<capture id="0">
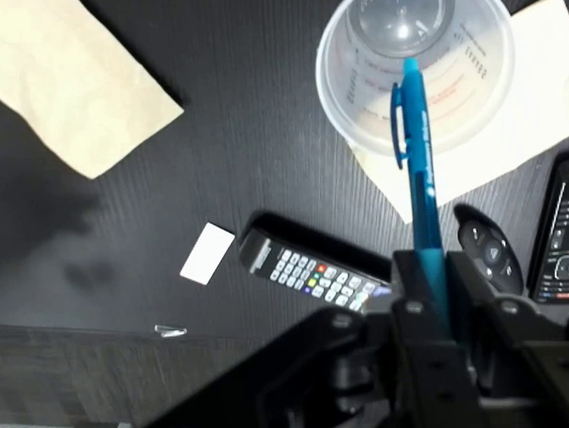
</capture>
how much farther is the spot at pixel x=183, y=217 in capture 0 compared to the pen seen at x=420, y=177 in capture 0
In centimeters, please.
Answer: Approximately 26.2cm
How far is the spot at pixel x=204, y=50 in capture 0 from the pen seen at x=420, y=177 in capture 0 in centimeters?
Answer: Approximately 22.2cm
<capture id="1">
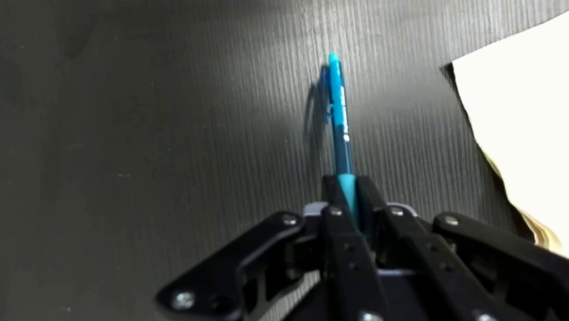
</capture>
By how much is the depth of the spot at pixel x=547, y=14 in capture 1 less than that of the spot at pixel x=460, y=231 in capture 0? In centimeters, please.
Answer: 16.8cm
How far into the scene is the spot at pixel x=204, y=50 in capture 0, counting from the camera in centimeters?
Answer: Approximately 35.1cm
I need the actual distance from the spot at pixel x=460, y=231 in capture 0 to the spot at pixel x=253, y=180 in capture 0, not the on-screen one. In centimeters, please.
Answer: Approximately 16.9cm
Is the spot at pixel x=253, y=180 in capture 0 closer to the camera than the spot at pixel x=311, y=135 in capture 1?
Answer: No
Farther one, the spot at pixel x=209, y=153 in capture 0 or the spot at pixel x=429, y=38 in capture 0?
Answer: The spot at pixel x=209, y=153 in capture 0
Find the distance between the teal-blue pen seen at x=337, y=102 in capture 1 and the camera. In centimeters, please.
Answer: Approximately 18.9cm
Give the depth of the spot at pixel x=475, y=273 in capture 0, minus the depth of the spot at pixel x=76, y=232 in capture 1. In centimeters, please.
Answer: -7.6cm
